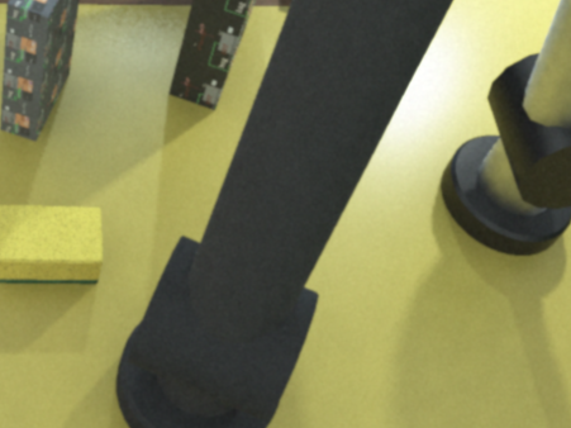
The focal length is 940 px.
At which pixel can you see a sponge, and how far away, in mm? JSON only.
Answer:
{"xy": [47, 245], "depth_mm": 810}

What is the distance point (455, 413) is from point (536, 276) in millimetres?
197

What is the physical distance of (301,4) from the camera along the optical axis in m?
0.500

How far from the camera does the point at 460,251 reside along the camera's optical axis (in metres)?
0.982

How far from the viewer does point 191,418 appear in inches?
29.92

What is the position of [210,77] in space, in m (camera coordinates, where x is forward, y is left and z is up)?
(0.965, 0.077, 0.140)

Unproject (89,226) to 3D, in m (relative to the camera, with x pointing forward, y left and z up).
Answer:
(0.832, 0.174, -0.011)

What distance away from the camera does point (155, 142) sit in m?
0.956

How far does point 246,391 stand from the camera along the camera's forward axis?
68.6 cm

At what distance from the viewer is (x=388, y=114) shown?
0.538m

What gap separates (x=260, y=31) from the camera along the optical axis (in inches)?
43.01

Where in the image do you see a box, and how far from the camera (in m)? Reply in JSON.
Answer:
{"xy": [41, 37], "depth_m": 0.803}

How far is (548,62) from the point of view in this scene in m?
0.843
